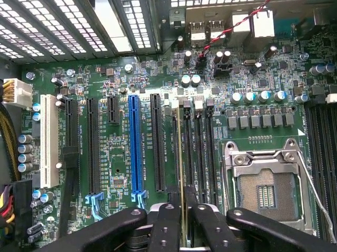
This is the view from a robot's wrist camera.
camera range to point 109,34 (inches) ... 6.7
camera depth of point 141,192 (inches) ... 7.3
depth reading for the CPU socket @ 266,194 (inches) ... 7.4
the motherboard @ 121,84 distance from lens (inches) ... 8.1
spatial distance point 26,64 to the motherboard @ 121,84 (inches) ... 4.0
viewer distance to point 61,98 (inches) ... 7.7
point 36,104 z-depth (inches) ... 7.8
